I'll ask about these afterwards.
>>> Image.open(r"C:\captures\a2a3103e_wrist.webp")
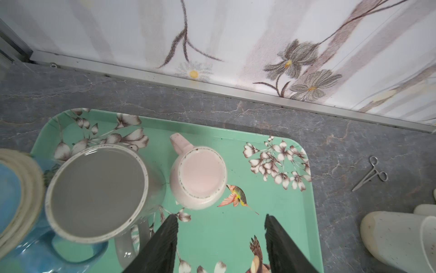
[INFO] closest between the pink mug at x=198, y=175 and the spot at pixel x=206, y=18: the pink mug at x=198, y=175
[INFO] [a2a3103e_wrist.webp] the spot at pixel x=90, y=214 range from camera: 12.3 cm
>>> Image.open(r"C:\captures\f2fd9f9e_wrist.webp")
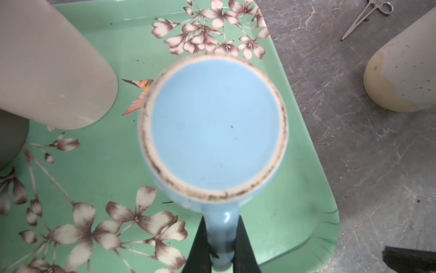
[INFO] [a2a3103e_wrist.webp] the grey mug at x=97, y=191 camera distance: 12.8 cm
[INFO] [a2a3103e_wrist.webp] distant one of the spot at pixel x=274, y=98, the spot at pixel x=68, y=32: the spot at pixel x=274, y=98
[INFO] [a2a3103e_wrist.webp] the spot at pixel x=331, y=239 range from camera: 29.1 cm
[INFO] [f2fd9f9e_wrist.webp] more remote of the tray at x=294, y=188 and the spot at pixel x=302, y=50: the spot at pixel x=302, y=50
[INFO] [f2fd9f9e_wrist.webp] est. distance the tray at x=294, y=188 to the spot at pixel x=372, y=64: 18.1 cm
